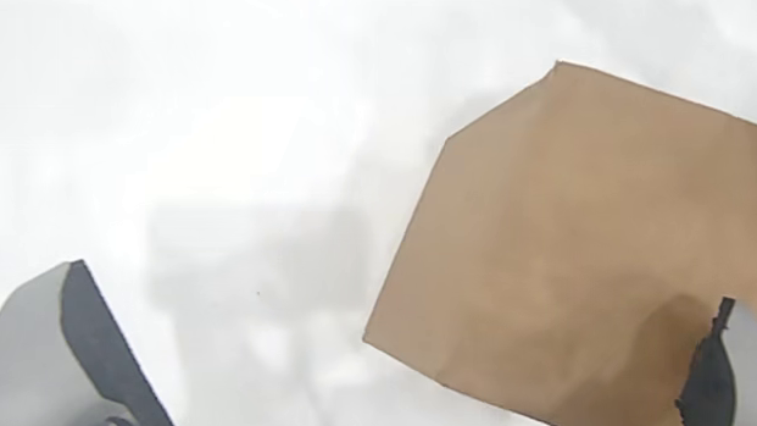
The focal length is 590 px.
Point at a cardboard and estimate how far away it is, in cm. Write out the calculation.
Position in the image: (580, 233)
Edges: (555, 425), (685, 101)
Apparent span = sqrt((685 - 555)**2 + (425 - 101)**2) = 349 px
True span ~ 7.7 cm
Distance from the camera = focal length * true span / apparent span = 590 * 7.7 / 349 = 13.0 cm
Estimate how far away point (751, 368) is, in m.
0.101
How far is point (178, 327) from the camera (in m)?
0.187
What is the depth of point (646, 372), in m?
0.130
